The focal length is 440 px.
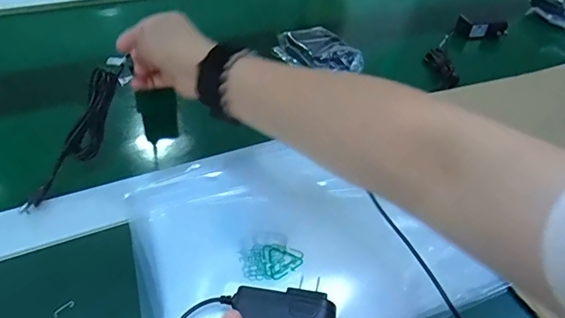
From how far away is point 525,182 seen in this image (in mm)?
249

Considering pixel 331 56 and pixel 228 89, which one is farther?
pixel 331 56

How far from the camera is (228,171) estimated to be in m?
0.44

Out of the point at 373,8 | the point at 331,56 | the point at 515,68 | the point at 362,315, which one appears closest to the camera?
the point at 362,315

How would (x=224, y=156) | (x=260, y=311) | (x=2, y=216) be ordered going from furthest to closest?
(x=224, y=156) → (x=2, y=216) → (x=260, y=311)

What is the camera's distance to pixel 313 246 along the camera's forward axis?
0.38 metres

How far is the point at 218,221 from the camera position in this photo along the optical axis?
395 millimetres

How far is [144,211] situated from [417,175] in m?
0.24

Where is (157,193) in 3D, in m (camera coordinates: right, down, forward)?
(-0.118, 0.033, 0.414)

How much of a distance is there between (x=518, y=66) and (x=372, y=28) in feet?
1.92

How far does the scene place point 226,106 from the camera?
14.77 inches

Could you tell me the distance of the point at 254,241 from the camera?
38.2 cm

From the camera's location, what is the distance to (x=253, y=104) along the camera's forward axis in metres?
0.36

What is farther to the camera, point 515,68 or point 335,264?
point 515,68

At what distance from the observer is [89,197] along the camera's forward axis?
1.354ft

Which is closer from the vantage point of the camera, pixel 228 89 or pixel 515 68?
pixel 228 89

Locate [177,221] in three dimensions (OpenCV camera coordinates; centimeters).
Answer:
(-9.4, 5.6, 39.2)

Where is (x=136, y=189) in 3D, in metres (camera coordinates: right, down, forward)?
(-0.140, 0.029, 0.420)

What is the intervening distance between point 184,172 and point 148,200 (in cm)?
4.8

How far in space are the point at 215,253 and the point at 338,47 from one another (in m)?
0.35

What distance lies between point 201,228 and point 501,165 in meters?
0.25

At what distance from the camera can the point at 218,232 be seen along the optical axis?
1.271 feet

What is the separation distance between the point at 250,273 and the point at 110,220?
0.449ft
